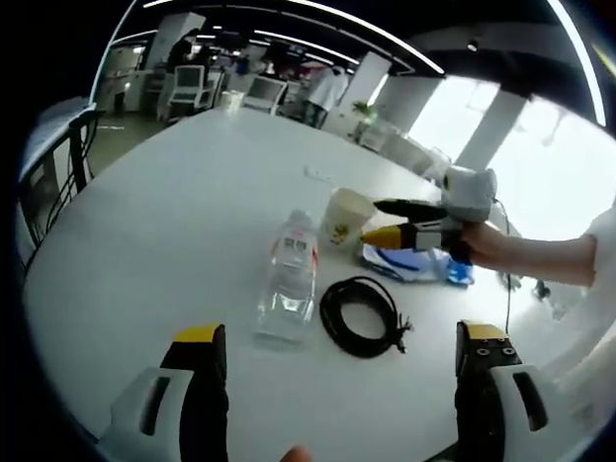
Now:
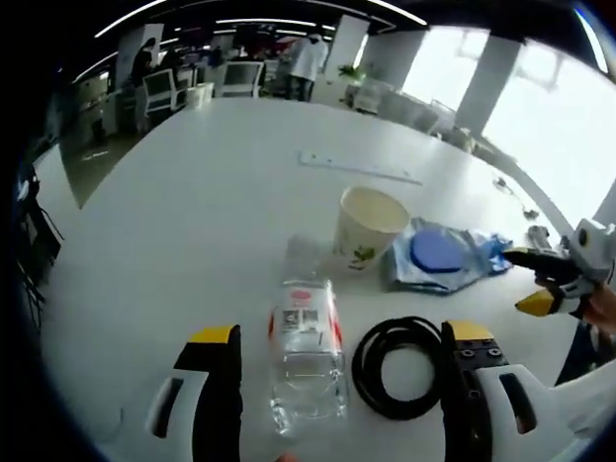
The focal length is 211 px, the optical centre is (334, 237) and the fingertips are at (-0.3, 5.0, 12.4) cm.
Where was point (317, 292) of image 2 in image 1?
[308, 235]
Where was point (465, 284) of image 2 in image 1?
[419, 280]
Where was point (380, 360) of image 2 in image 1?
[341, 305]
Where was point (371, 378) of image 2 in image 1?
[334, 312]
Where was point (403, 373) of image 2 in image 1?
[360, 320]
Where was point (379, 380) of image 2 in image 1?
[340, 317]
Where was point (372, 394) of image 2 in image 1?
[333, 323]
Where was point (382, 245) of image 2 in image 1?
[354, 225]
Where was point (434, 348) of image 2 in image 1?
[386, 309]
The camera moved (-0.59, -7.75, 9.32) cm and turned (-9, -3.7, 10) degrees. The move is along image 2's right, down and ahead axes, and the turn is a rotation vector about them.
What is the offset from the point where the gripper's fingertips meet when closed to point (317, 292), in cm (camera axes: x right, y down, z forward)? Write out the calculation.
In image 1: (308, 235)
Lens distortion: small
With the camera's turn undone = (308, 235) rotated by (9, 3.7, -10) degrees = (319, 205)
Parallax in y = 205 - 292 = -87 px
Pixels from centre = 205 - 237 = -32 px
Depth = (focal length * move down - pixels from centre * move ahead) / parallax = (211 * (-7.75) - (-32) * 9.32) / (-87) = (-1635.25 - (-298.24)) / (-87) = -1337.01 / (-87) = 15.4 cm
Right of the camera = (x - centre x) * depth / focal length = (317 - 334) * 15.4 / 211 = -1.2 cm
Down from the camera = (y - centre y) * depth / focal length = (292 - 237) * 15.4 / 211 = 4.0 cm
Offset = (right, down, depth) - fingertips = (-1.2, 4.0, 15.4) - (-0.3, 5.0, 12.4) = (-0.9, -1.0, 3.0) cm
Between the fingers? no
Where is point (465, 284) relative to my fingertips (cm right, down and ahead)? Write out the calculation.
In image 1: (419, 280)
Lens distortion: too large to triangulate
Estimated depth ≈ 26.3 cm
Right of the camera ≈ 19.3 cm
Down from the camera ≈ 7.0 cm
Offset = (right, down, depth) - fingertips = (19.3, 7.0, 26.3) - (-0.3, 5.0, 12.4) = (19.6, 2.0, 13.9) cm
Between the fingers? no
